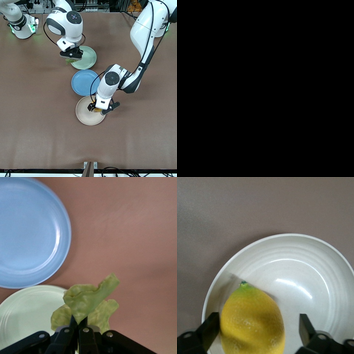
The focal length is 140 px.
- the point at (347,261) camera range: 17.1 cm
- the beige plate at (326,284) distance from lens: 18.7 cm
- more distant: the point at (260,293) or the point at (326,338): The point at (260,293)
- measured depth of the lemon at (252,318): 12.1 cm
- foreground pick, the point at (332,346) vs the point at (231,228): The point at (332,346)
